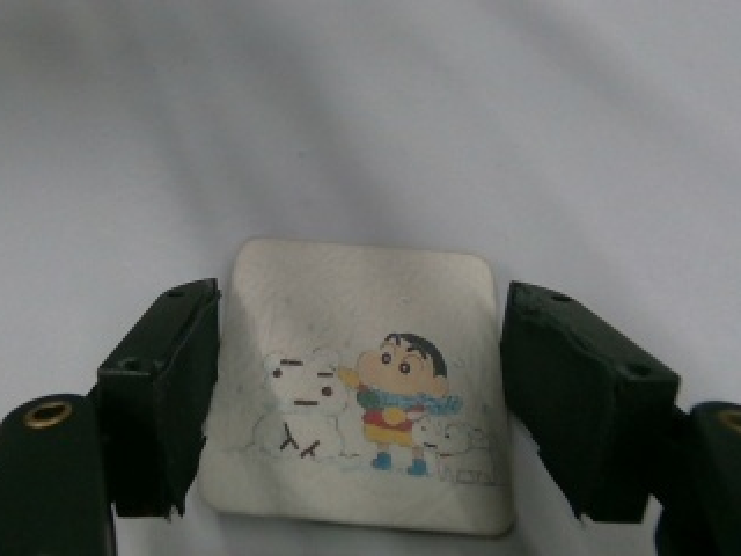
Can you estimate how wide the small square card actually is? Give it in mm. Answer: 47
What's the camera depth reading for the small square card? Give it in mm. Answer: 80
